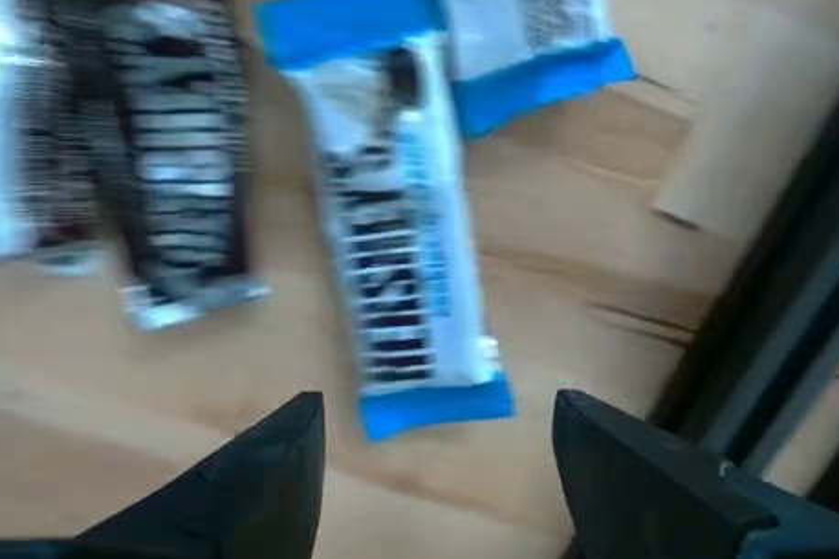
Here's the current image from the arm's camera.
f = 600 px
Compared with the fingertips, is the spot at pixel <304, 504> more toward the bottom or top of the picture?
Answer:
bottom
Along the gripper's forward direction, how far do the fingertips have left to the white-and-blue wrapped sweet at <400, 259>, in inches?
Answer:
1.0 inches
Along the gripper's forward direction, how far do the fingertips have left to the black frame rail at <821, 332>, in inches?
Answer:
0.9 inches
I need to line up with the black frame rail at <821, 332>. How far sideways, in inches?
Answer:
right 3.3 inches
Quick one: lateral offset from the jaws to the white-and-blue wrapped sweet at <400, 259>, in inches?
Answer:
left 0.4 inches
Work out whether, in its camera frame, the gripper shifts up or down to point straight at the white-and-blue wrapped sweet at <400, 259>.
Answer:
up
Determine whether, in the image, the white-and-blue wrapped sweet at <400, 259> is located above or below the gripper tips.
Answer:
above
